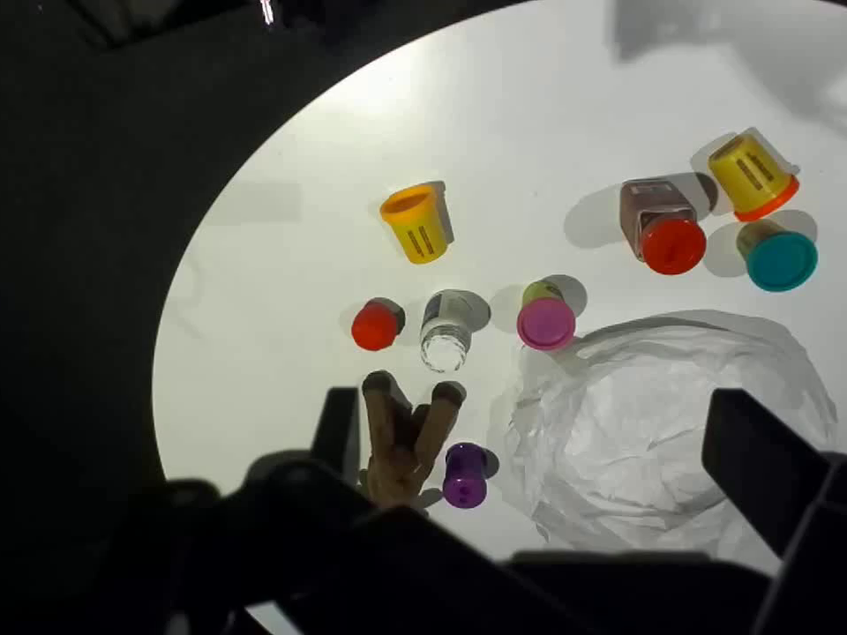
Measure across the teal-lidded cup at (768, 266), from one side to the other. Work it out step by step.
Real span ≈ 5.0 cm
Edges: (759, 287), (786, 230)
Apparent span = √((786 − 759)² + (287 − 230)²) = 63 px
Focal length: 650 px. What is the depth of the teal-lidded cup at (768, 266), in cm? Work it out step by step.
Depth = focal length × real span ÷ apparent span = 650 × 5.0 ÷ 63 = 51.6 cm
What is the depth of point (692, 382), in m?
0.623
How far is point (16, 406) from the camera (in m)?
1.883
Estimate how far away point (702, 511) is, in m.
0.678
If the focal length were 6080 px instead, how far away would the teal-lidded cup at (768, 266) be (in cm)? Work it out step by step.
Depth = focal length × real span ÷ apparent span = 6080 × 5.0 ÷ 63 = 482.5 cm
